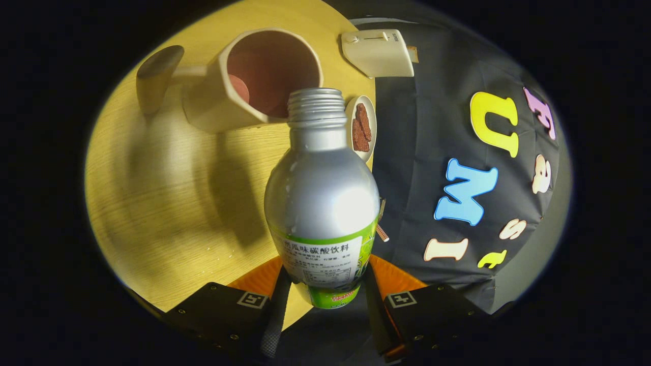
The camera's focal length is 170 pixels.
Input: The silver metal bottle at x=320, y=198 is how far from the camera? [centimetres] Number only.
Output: 6.9
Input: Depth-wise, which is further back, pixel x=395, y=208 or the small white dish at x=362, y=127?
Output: pixel x=395, y=208
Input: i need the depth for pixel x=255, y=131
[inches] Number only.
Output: 7.7
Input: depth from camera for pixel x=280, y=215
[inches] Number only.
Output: 2.9
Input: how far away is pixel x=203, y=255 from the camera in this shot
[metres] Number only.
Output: 0.156
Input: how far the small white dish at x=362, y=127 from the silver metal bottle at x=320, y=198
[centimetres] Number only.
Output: 44.0
